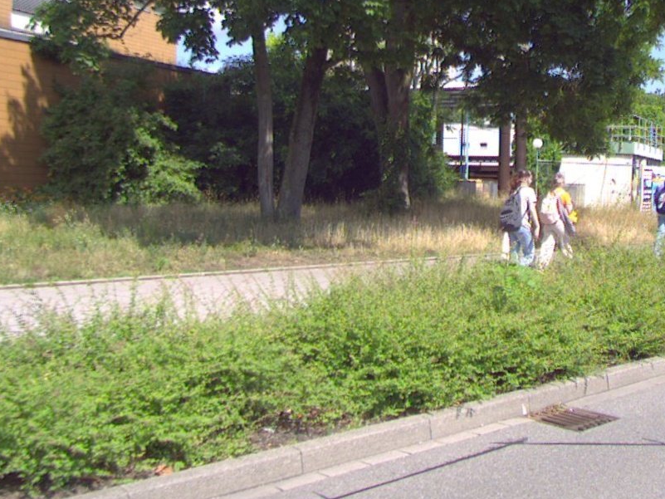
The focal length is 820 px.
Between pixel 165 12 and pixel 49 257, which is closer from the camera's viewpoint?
pixel 49 257

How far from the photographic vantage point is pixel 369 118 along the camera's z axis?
87.2ft

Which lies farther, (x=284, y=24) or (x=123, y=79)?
(x=123, y=79)

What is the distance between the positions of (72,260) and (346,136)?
1890 centimetres

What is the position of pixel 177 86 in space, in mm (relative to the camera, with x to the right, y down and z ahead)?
(-4925, -5016, 26345)

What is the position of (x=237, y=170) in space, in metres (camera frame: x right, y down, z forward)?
(-3.16, -2.56, 27.72)

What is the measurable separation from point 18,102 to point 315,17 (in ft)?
43.3

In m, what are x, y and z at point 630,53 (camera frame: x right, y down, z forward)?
(7.07, -4.47, 18.95)

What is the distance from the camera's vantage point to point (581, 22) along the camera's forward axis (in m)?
15.6

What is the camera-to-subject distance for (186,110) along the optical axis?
27.3 meters

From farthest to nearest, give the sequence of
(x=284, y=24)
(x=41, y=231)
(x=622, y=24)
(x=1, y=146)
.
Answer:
(x=1, y=146) > (x=622, y=24) > (x=41, y=231) > (x=284, y=24)

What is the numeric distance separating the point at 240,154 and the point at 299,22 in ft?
42.5

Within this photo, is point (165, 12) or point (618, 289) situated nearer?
point (618, 289)

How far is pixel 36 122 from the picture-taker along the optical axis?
23.3m

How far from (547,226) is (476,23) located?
15.8 ft

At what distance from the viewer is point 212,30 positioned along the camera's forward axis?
15.4m

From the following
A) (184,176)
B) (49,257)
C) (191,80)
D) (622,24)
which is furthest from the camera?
(191,80)

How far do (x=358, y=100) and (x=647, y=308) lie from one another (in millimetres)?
21986

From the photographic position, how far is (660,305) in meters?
7.50

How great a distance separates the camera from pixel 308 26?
14.1 meters

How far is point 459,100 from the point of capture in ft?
86.1

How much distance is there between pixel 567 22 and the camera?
15.1 meters

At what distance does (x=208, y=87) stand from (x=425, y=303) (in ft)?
70.8
